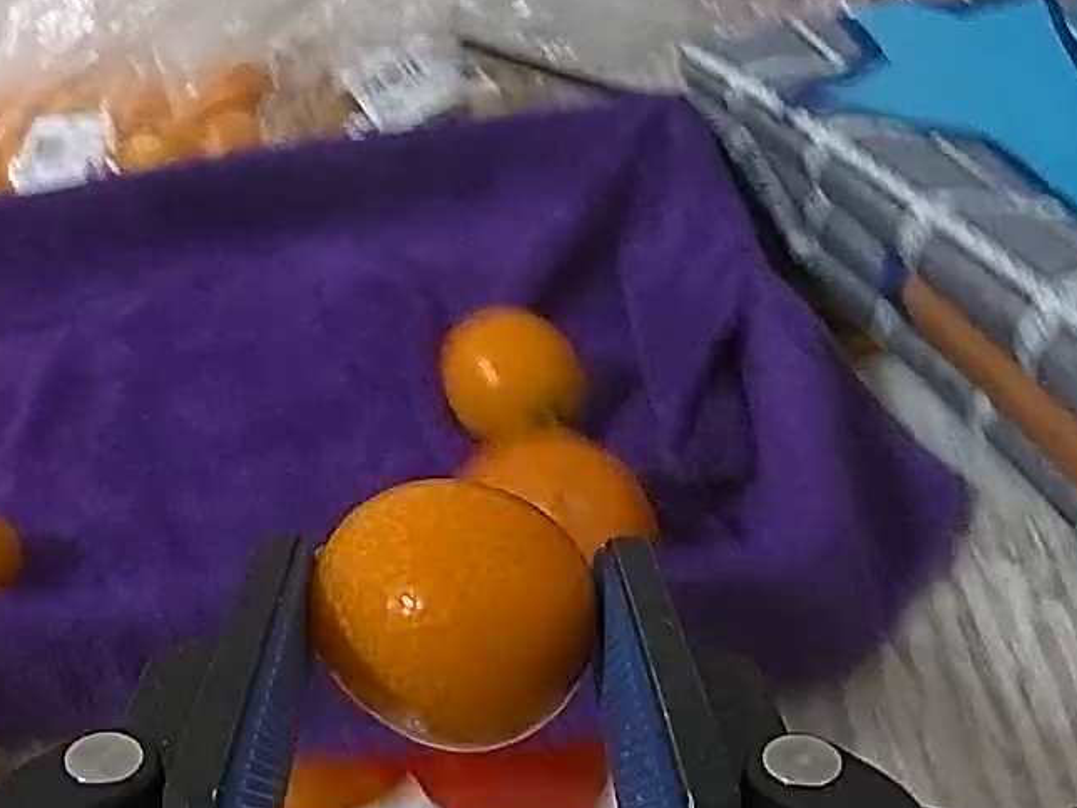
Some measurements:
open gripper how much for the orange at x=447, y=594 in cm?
Roughly 3.1 cm.
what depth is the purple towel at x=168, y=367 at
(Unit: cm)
Roughly 31.2 cm.
